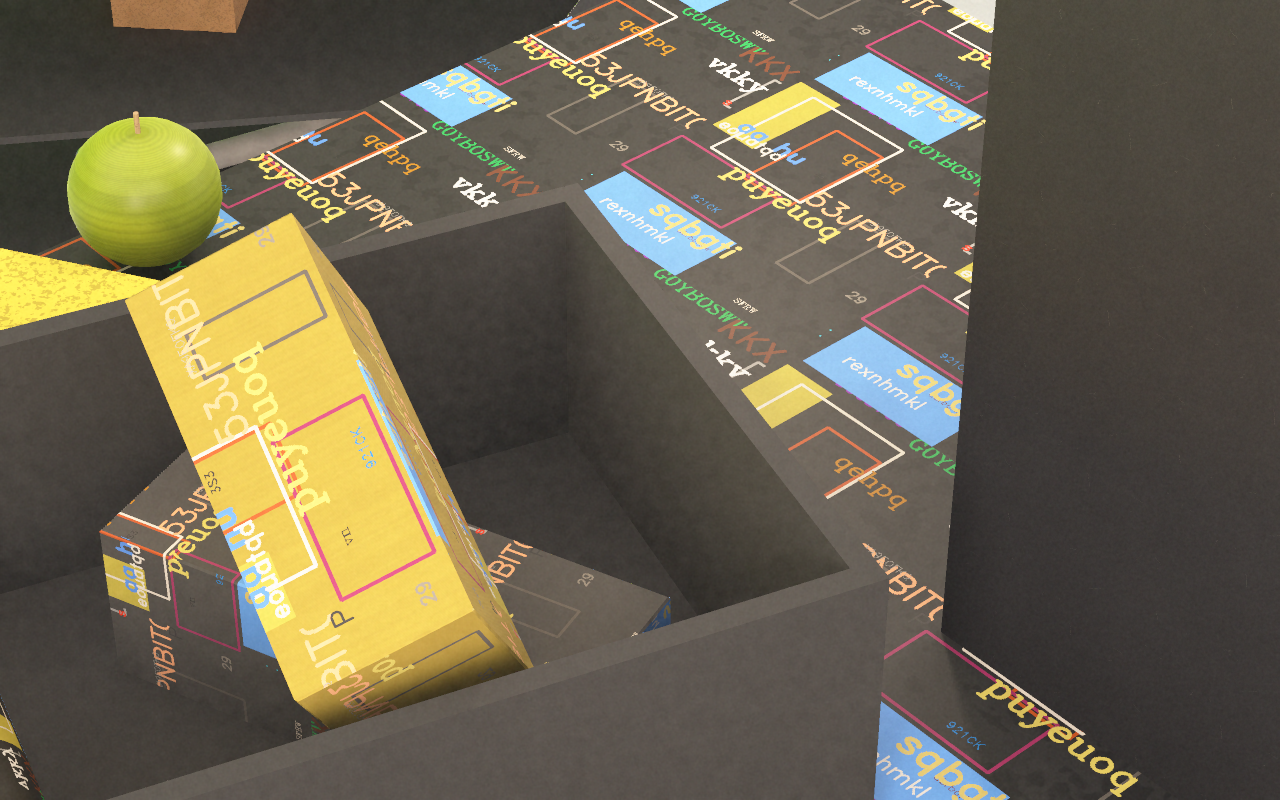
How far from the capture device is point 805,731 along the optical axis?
41.18 inches

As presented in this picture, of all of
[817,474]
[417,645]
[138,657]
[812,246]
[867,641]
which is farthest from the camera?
[812,246]

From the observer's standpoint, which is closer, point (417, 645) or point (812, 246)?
point (417, 645)

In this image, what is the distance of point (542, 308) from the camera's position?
4.004 feet

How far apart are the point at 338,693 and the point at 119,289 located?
38.4 centimetres

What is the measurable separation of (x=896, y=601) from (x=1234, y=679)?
0.571ft

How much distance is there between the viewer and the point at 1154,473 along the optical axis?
3.406 feet

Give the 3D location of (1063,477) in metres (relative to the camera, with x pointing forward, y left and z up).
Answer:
(1.077, -0.151, -0.028)

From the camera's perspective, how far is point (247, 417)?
39.64 inches

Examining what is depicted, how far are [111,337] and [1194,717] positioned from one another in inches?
16.67

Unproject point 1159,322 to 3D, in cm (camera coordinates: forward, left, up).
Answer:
(100.4, -17.2, 2.6)

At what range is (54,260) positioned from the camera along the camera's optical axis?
1.326 meters

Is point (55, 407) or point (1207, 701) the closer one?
point (1207, 701)

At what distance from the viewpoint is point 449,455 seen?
1245mm

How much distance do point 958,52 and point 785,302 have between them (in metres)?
0.231

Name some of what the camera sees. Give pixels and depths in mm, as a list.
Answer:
- box [323, 480]: 993 mm

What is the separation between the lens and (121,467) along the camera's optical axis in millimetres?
1175

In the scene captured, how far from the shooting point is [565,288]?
1220mm
